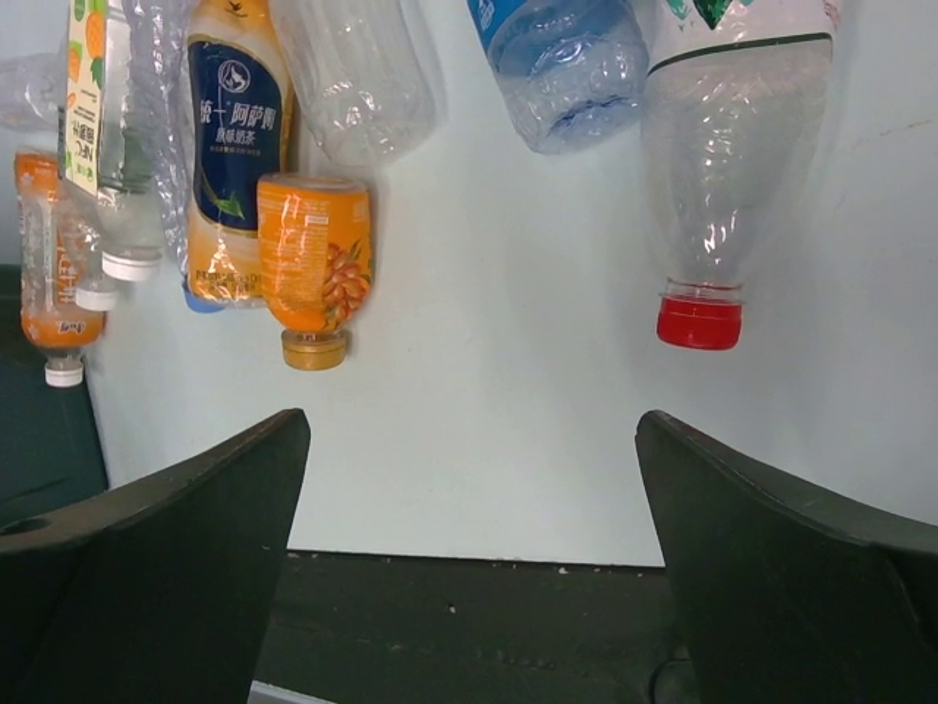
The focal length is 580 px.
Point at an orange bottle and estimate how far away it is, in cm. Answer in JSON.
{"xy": [314, 235], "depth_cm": 32.3}
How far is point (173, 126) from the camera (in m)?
0.338
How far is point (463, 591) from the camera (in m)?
0.361
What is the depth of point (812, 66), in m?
0.186
